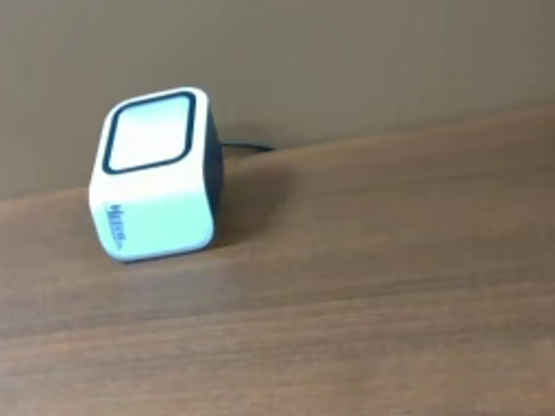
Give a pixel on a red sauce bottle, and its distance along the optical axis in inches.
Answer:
This photo doesn't show any red sauce bottle.
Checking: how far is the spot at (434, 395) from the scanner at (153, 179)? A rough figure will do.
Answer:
The 3D distance between the spot at (434, 395) and the scanner at (153, 179) comes to 10 in.
